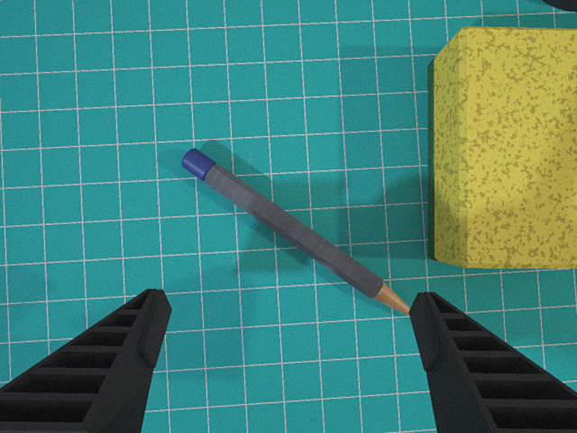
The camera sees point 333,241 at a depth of 6.3 inches.
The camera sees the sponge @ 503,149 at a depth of 5.1 inches.
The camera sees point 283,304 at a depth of 6.2 inches.
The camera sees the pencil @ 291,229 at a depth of 5.9 inches.
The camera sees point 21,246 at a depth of 6.2 inches.
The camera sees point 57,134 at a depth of 6.2 inches.
